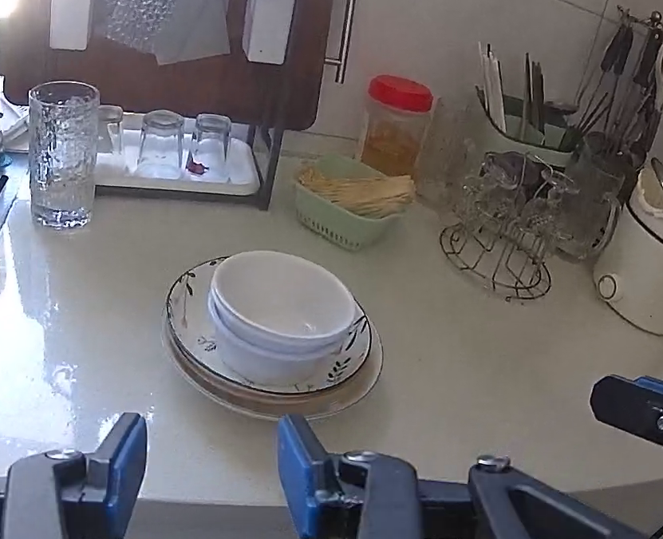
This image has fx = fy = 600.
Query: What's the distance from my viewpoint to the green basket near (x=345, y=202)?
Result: 73.4 cm
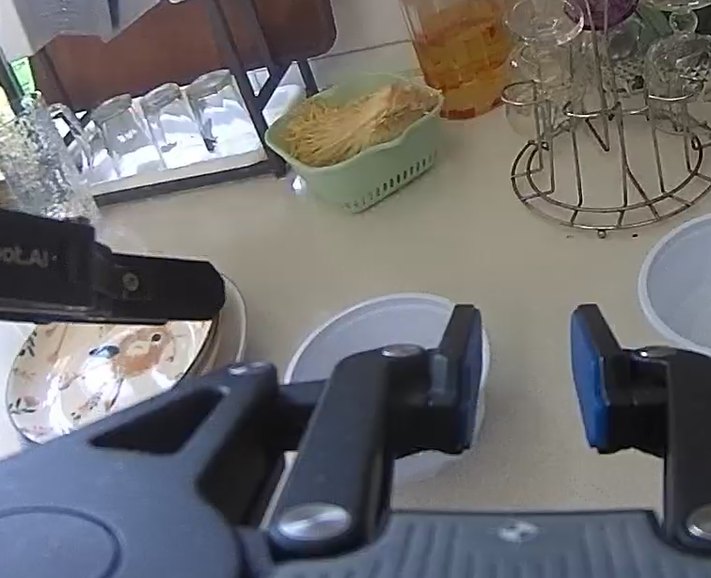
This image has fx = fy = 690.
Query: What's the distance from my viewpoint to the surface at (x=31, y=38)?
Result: 65.0 cm
